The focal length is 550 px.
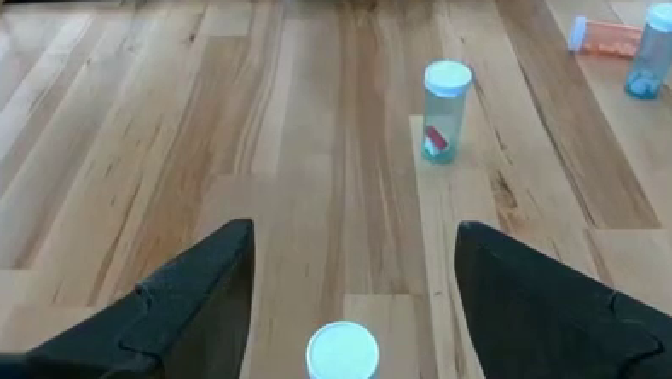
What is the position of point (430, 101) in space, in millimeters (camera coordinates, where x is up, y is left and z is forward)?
(51, -55, 322)

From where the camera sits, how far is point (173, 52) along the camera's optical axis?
0.46 metres

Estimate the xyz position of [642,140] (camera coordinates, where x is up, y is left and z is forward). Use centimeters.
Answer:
(3.2, -19.7, 35.9)

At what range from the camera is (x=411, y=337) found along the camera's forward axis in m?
0.27

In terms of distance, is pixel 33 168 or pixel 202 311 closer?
pixel 202 311

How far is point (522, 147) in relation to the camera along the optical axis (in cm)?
35.9

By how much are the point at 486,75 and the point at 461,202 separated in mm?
131

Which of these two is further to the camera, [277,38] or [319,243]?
[277,38]

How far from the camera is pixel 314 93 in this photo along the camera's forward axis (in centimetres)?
40.9

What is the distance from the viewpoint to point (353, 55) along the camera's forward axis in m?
0.44

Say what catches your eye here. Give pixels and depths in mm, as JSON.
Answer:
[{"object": "teal bottle", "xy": [345, 378], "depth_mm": 197}]

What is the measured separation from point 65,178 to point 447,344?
10.24 inches

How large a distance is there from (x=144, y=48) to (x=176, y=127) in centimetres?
11.7

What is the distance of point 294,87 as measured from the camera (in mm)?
414

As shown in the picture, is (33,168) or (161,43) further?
(161,43)

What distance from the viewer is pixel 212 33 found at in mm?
475

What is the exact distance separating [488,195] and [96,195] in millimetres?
243

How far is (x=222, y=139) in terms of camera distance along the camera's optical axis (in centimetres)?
37.8
